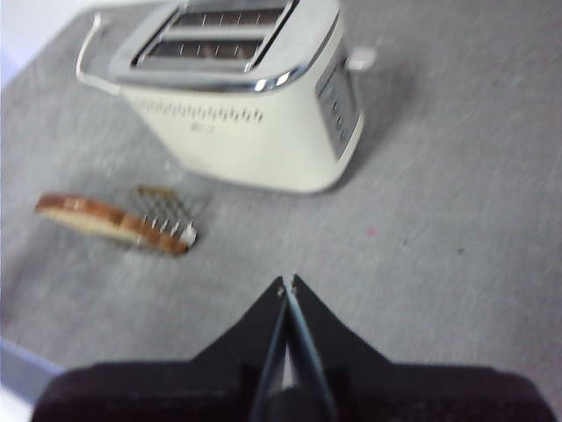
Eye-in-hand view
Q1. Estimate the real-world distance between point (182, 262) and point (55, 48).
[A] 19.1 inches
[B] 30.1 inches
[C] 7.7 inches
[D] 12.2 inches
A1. [B] 30.1 inches

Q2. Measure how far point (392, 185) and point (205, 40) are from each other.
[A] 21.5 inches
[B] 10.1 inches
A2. [B] 10.1 inches

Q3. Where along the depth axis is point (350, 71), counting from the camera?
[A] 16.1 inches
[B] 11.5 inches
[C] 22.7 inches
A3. [A] 16.1 inches

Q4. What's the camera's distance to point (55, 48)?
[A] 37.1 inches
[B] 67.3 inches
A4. [A] 37.1 inches

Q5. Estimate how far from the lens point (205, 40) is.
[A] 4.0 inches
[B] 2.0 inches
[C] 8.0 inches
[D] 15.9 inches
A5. [D] 15.9 inches

